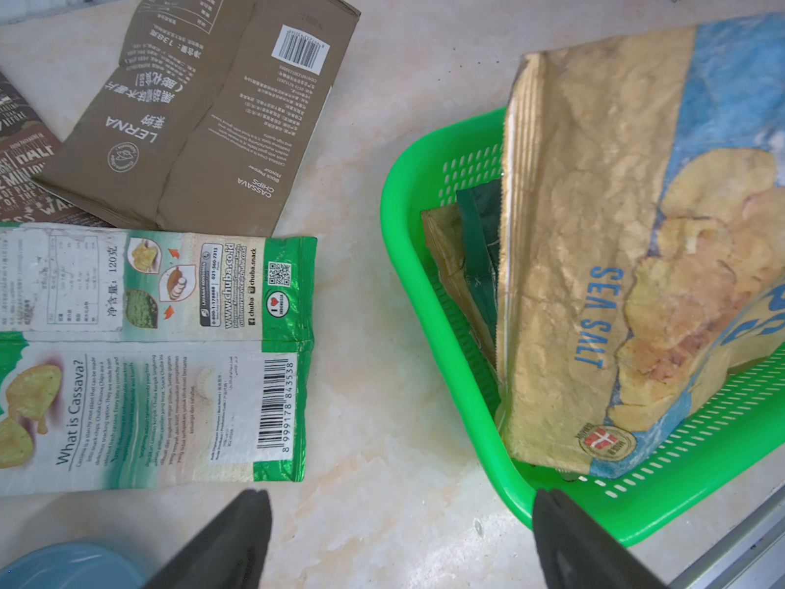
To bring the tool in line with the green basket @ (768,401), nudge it right.
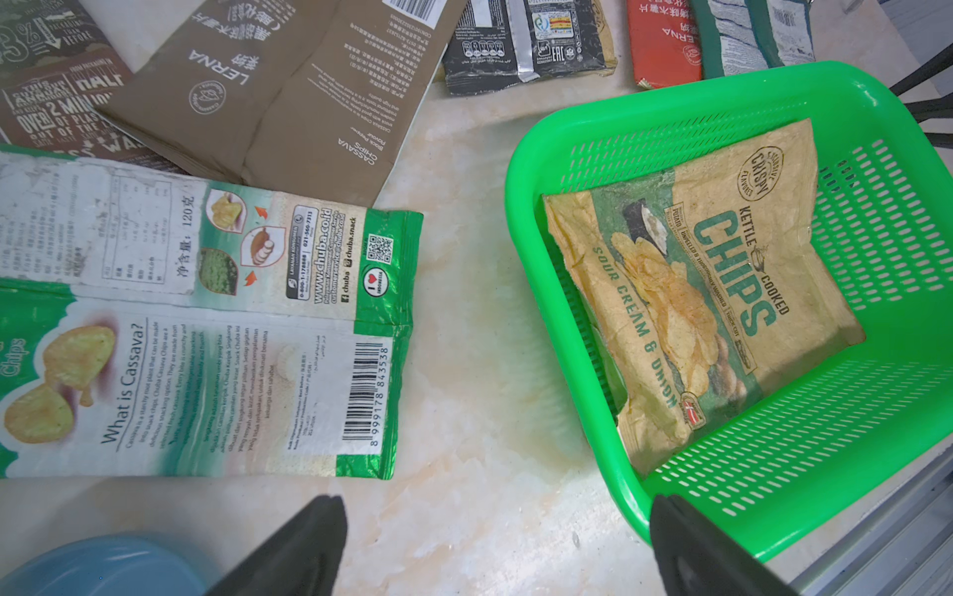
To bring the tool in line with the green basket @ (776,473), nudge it right.
